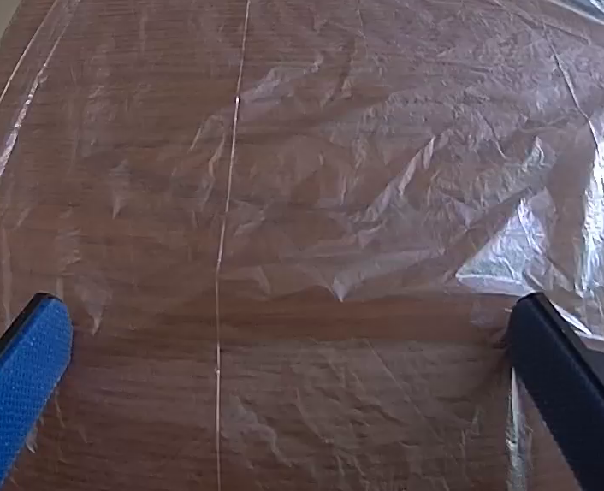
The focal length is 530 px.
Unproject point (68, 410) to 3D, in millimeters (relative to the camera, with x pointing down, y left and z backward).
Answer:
(35, 47, -96)

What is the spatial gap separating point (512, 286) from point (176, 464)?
80mm

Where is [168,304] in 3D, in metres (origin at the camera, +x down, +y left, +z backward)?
(0.013, 0.028, -0.108)

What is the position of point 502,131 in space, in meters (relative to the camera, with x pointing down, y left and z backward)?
(-0.029, -0.054, -0.131)

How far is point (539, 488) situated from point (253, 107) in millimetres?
113

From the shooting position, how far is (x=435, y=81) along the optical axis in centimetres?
13.8

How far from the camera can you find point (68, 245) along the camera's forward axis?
11.2 centimetres

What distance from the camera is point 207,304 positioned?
0.355 ft

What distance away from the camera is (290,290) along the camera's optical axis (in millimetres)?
110

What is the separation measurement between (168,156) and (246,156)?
19mm

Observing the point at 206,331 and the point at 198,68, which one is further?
the point at 198,68

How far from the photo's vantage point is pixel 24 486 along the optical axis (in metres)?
0.088

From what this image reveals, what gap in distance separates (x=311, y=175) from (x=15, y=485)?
0.097 m

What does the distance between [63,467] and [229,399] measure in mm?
37

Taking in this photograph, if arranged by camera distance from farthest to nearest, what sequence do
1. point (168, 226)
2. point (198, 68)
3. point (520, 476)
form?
point (198, 68) → point (168, 226) → point (520, 476)

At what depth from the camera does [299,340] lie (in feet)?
0.345

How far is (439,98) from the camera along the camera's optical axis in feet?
0.443

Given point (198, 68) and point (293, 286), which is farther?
point (198, 68)

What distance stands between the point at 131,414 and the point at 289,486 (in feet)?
0.110

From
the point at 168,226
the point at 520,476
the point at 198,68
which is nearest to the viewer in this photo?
the point at 520,476

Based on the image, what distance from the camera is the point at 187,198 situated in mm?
119

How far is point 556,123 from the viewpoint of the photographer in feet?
0.436

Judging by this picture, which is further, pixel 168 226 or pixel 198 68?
pixel 198 68
